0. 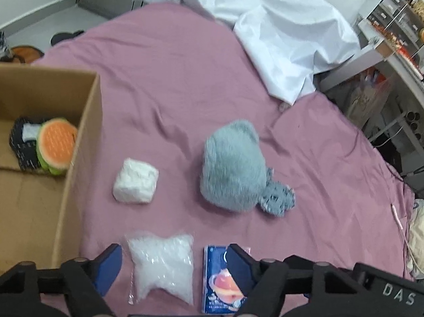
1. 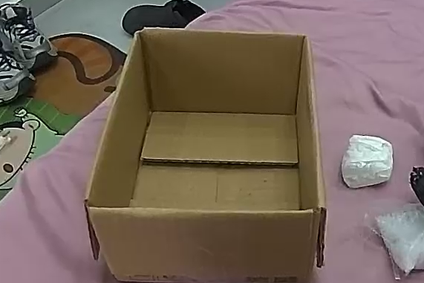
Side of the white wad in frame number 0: left.
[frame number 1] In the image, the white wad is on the right.
